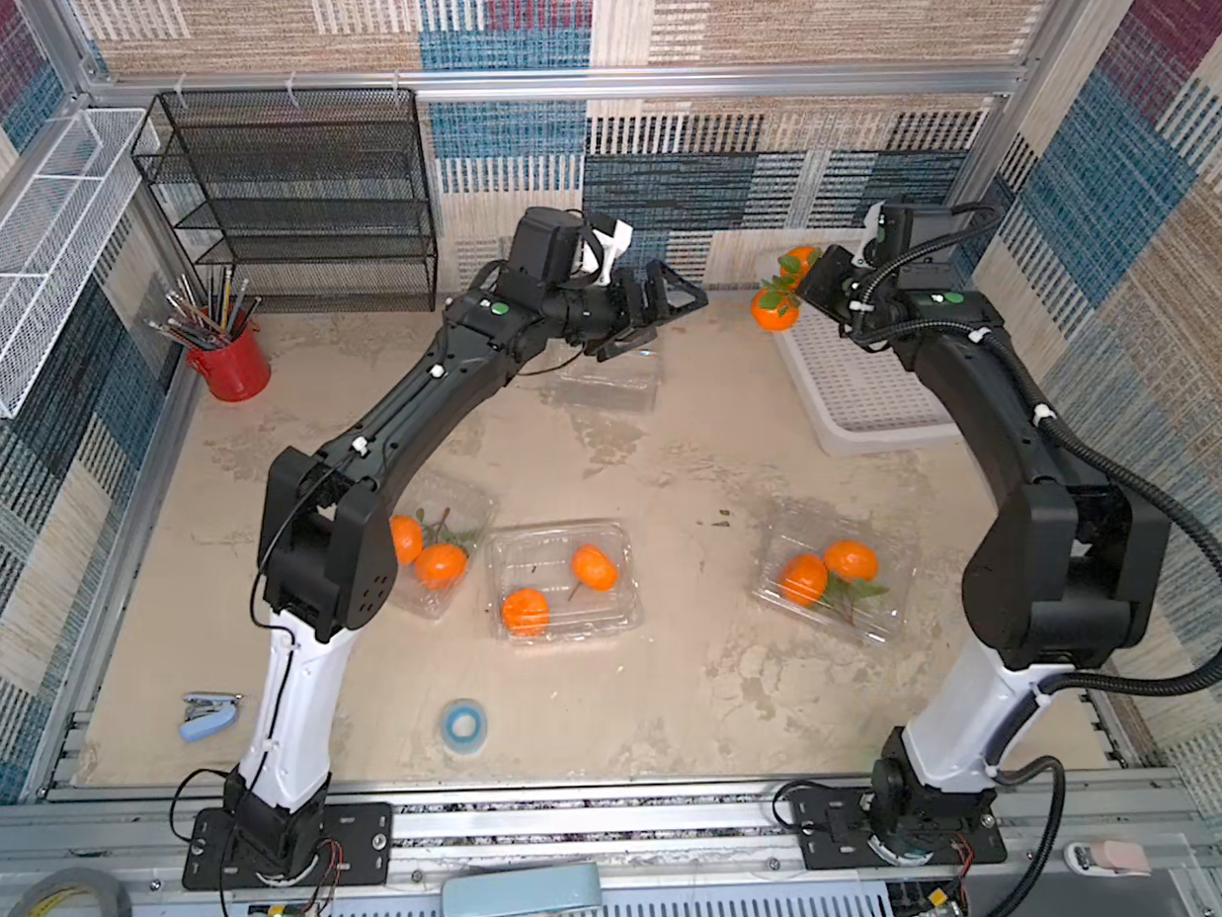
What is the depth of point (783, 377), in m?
1.11
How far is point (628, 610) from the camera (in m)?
0.83
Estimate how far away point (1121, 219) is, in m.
0.83
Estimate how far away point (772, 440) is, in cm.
103.7
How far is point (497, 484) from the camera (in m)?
1.02
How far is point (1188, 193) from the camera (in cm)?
74.4
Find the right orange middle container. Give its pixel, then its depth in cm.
(590, 562), 88.8 cm
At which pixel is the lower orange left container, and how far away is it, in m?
(440, 566), 0.877 m
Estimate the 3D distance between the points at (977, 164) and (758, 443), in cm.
49.8
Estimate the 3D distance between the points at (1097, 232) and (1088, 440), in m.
0.24
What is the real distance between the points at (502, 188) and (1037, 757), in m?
0.91
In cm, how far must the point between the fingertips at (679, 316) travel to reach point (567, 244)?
19.4
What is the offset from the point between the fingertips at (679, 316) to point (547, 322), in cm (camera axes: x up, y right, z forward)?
-1.6, -14.9, -13.6
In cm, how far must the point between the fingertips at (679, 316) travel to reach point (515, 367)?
24.2
